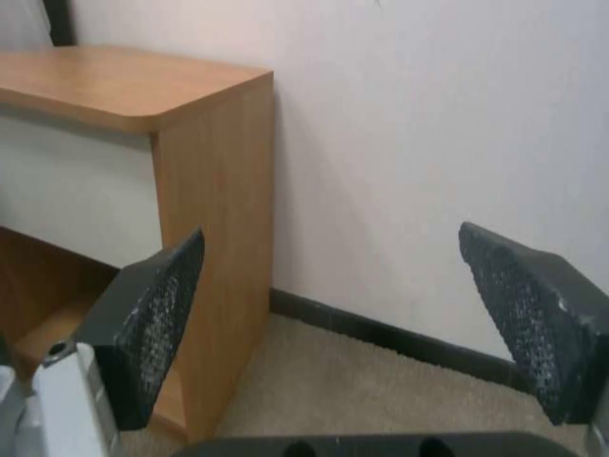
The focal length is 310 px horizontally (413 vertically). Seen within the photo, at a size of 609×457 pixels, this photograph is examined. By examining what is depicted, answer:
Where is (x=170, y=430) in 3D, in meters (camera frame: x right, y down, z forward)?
(-0.233, 0.267, 0.537)

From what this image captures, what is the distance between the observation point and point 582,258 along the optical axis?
1.818 ft

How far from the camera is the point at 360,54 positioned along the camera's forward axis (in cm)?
54.6

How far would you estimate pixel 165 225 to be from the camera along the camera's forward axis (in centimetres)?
36.1

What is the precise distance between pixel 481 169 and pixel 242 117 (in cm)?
43.0

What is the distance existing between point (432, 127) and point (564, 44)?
202 millimetres

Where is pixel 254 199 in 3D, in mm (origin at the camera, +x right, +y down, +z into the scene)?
(-94, -42, 583)

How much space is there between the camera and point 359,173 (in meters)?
0.619

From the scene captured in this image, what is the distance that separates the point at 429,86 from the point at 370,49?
0.113m

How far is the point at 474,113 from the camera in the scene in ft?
1.725

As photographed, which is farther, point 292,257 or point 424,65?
point 292,257

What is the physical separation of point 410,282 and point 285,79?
41.5 cm

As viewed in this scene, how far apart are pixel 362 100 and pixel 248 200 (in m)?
0.253

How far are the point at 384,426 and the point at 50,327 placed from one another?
683 millimetres

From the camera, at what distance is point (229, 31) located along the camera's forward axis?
0.593 meters

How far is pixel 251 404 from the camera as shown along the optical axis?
0.604 meters

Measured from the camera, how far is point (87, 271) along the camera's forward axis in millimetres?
714

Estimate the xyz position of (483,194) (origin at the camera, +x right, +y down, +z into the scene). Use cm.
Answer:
(33.7, -4.8, 56.6)

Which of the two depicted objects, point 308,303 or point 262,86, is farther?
point 308,303

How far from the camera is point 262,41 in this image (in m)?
0.584

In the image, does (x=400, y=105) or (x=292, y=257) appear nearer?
(x=400, y=105)
